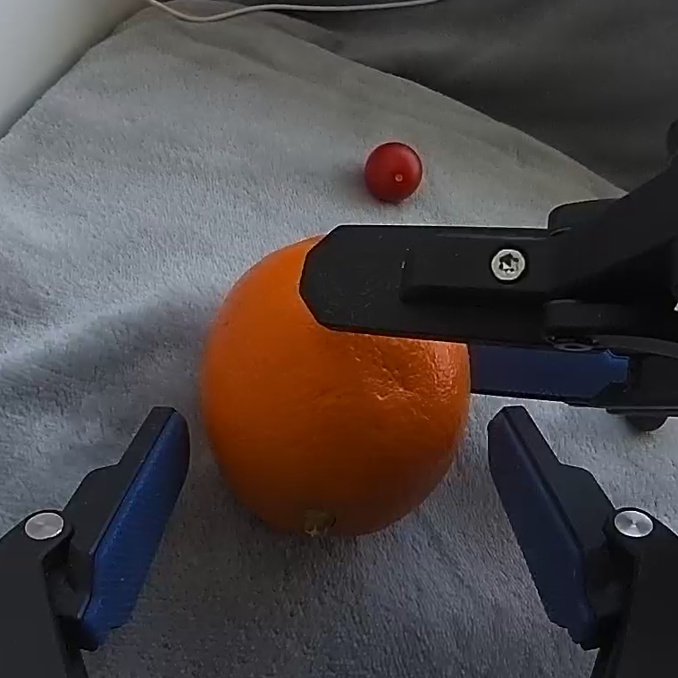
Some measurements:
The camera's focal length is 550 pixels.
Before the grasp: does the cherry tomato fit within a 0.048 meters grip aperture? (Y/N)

Y

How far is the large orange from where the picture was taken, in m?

0.099

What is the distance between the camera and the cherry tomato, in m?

0.221

